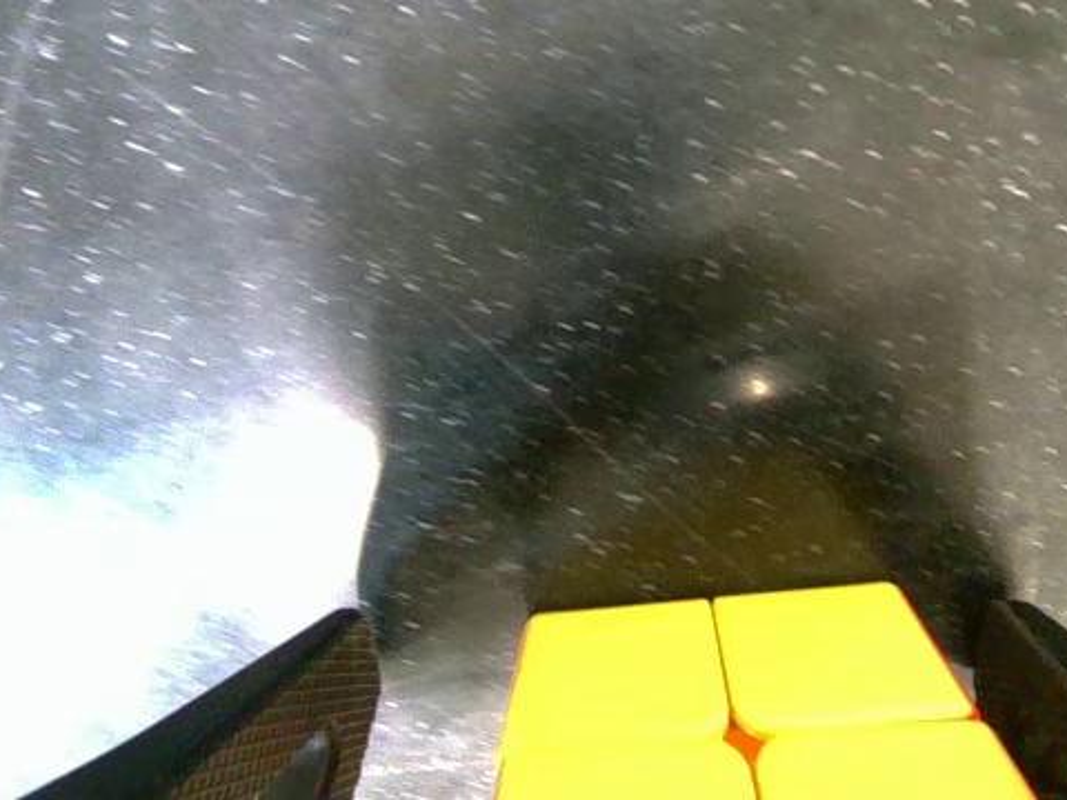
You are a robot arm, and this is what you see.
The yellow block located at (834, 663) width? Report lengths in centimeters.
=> 2.5 centimeters
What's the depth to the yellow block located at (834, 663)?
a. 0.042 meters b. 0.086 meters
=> b.
